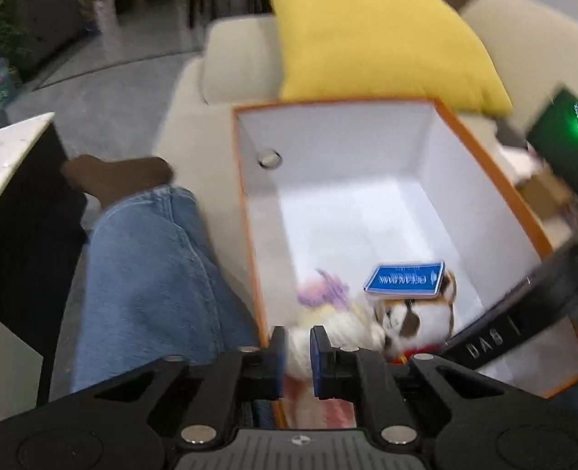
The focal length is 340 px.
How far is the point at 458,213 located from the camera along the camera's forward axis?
32.3 centimetres

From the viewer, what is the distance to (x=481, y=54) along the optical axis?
0.53 m

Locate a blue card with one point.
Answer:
(405, 280)

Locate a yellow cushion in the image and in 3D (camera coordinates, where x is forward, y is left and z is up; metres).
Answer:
(380, 35), at (0.496, -0.151, 0.344)

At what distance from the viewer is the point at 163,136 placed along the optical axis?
523 millimetres

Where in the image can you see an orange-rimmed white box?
(248, 205)

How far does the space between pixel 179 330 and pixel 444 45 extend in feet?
2.04

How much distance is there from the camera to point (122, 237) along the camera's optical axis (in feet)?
1.00

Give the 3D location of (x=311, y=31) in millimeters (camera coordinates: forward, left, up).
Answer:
(490, -34, 337)

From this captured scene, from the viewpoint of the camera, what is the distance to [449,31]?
51.9 centimetres

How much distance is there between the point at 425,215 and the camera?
1.210 ft

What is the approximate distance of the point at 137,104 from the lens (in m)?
1.43

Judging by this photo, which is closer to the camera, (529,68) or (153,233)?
(153,233)

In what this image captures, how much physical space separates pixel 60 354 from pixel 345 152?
0.79m

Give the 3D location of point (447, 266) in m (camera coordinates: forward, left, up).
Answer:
(0.329, -0.166, -0.030)

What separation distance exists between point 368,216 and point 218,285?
0.603 ft

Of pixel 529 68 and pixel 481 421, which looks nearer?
pixel 481 421

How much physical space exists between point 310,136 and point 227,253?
0.486 feet

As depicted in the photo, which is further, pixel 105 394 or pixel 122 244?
pixel 122 244

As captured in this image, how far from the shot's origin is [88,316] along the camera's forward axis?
240 millimetres
